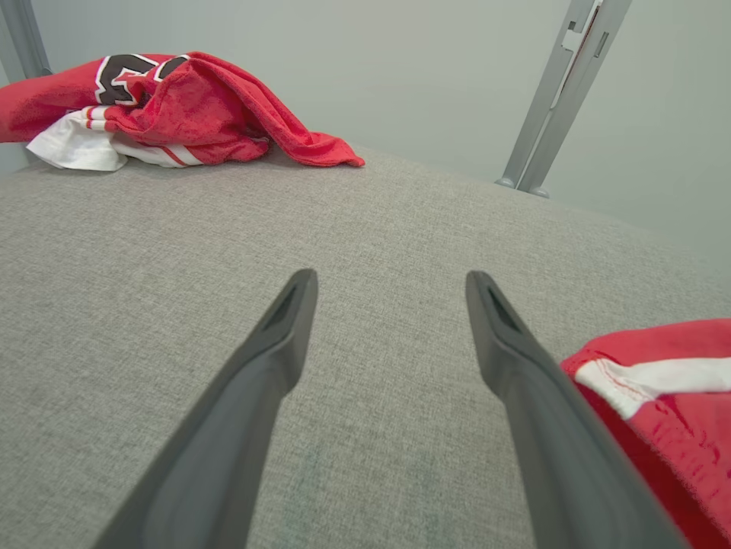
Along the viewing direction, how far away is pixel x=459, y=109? Its depth is about 63cm.
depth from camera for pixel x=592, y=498 Somewhere near 5cm.
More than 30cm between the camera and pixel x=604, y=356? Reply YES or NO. NO
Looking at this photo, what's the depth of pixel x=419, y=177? Approximately 35cm.
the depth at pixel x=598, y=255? The camera is 29cm from pixel x=598, y=255.
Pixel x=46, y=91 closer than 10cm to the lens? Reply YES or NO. NO
